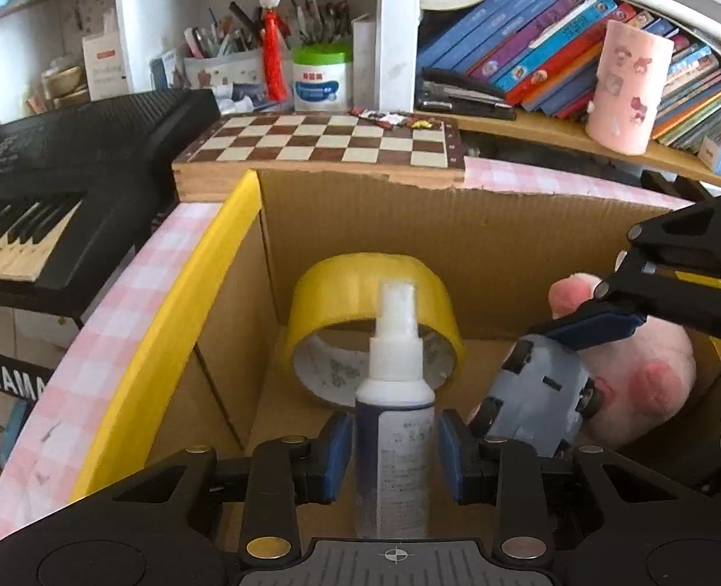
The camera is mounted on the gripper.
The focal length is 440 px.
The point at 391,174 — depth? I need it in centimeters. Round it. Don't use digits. Thirty-seven centimetres.
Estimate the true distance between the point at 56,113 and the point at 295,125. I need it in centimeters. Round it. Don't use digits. Forty-six centimetres.
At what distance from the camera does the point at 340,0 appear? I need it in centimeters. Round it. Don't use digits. Sixty-one centimetres.
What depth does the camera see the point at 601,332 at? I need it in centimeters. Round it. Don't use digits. Fifteen centimetres.
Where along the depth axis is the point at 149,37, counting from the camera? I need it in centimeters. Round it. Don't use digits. Fifty-five centimetres.
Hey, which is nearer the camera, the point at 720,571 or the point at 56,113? The point at 720,571.
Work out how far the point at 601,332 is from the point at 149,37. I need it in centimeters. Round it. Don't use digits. Seventy-three centimetres.
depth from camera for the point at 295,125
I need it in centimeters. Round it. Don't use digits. Forty-five centimetres.
